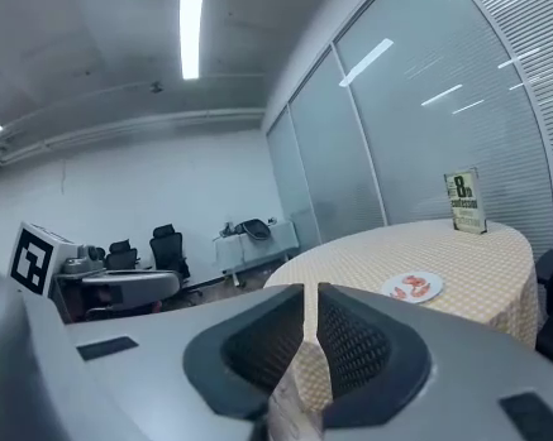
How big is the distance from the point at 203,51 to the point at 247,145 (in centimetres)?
173.8

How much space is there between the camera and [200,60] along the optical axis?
232.1 centimetres

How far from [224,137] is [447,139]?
3.33 metres

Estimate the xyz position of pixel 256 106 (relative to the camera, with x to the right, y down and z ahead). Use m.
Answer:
(-0.446, -2.134, 3.251)

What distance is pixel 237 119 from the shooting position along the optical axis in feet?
9.94

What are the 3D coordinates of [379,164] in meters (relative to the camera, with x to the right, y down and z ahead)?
(0.759, -0.405, 1.244)

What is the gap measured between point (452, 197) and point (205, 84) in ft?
11.68

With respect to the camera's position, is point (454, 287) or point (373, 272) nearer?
point (454, 287)

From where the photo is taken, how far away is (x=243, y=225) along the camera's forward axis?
9.147ft

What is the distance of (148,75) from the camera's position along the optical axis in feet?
8.03

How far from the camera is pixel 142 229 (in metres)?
2.89

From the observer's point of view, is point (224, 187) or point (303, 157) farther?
point (224, 187)

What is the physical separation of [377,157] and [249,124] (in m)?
2.83

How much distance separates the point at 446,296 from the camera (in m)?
0.31

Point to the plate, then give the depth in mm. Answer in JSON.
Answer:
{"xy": [415, 288], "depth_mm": 388}

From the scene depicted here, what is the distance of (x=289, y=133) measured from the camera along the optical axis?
2440 mm

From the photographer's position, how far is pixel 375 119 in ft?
3.73

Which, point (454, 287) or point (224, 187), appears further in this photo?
point (224, 187)
